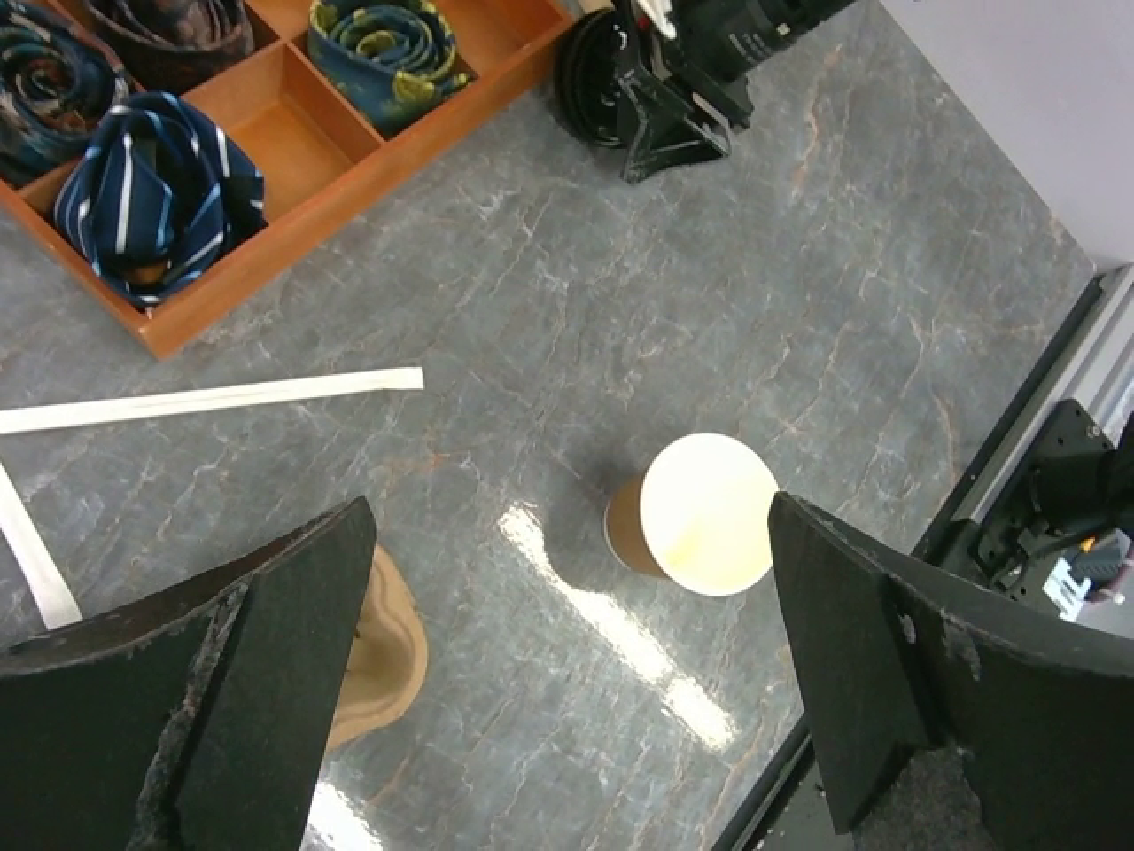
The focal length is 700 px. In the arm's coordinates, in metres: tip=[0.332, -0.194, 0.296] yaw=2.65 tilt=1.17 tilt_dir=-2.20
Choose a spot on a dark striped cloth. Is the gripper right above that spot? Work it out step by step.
Dark striped cloth: at (163, 195)
Where the gripper would land: (430, 582)
Gap right in the image ≈ -0.150 m
Gap up in the image ≈ 0.182 m
Image right, in the arm's axes = (cos(yaw), sin(yaw)) = (cos(2.65), sin(2.65)) = (-0.882, 0.472)
Image up, in the arm's axes = (-sin(yaw), cos(yaw)) = (-0.472, -0.882)
Move = gap right · image right + gap up · image up = -0.150 · (-0.882, 0.472) + 0.182 · (-0.472, -0.882) = (0.046, -0.231) m
Goal = tip + move = (0.332, -0.194) + (0.046, -0.231) = (0.378, -0.425) m
Length of the move = √(0.046² + (-0.231)²) = 0.236 m
Lined up (within 0.02 m)? 0.236 ≥ 0.02, so no
